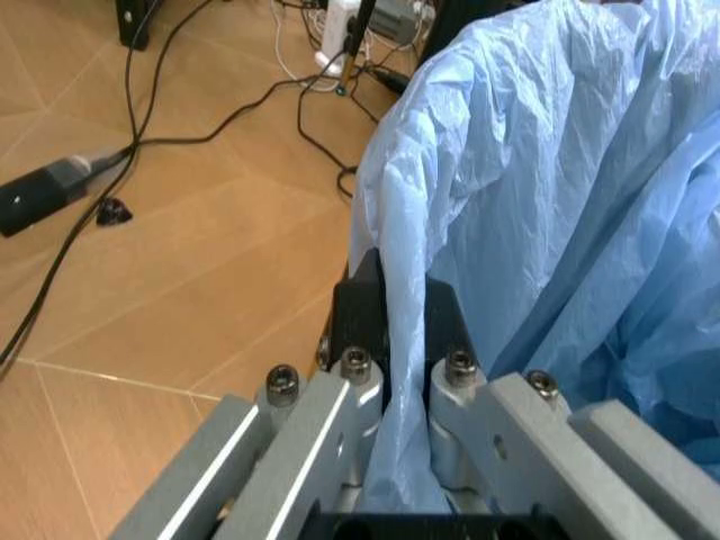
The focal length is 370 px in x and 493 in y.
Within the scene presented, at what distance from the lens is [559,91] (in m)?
0.128

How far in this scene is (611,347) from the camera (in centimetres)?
16.0

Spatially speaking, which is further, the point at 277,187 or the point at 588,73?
the point at 277,187

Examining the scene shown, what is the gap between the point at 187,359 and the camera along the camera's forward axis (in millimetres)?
539

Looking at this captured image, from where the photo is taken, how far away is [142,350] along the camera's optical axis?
526 mm

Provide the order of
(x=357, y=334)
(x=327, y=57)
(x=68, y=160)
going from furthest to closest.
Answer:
(x=327, y=57) → (x=68, y=160) → (x=357, y=334)

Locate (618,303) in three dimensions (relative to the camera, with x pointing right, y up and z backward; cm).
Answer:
(10.7, -0.9, -15.0)

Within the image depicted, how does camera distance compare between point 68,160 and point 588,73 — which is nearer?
point 588,73

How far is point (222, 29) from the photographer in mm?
1059

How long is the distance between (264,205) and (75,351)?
370 millimetres

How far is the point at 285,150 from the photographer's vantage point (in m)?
0.863

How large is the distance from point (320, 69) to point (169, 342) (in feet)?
2.649

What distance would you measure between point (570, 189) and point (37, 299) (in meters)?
0.658

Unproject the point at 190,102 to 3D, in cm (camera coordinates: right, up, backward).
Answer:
(-39.5, 30.0, -84.8)

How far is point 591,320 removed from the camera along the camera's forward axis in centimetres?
15.6

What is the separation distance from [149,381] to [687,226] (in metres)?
0.573

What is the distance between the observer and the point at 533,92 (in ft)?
0.405

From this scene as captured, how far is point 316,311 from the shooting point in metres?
0.656

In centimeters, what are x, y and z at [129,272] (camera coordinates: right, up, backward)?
(-36.9, 0.1, -58.2)

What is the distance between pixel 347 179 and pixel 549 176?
761mm

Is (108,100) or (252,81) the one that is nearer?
(108,100)

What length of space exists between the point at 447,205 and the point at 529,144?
35 mm

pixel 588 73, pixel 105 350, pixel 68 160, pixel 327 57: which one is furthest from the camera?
pixel 327 57
